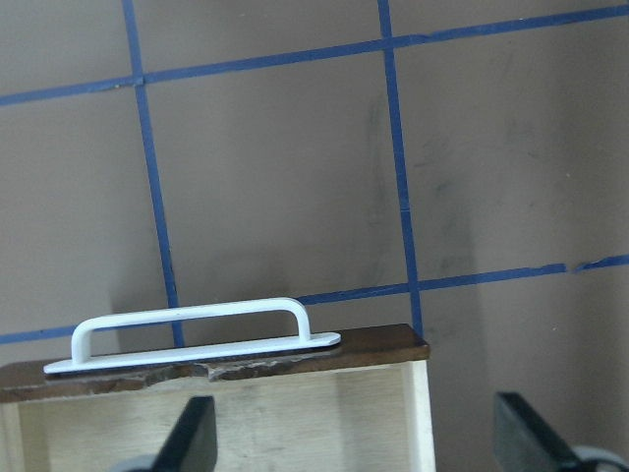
When pixel 35,113 and pixel 248,414 are compared by camera distance, the farther is pixel 35,113.
Pixel 352,22 has a depth from the camera of 0.435 m.
Pixel 156,288 is at a depth of 0.462 m.
Seen from the camera, pixel 347,111 lies at a depth of 0.443 m.
Seen from the camera, pixel 10,150 lies at a depth of 0.448 m.
Looking through the camera, pixel 67,93 is about 0.442 m away.
Measured point to point, pixel 248,414 and pixel 35,113 are 0.354 m apart.
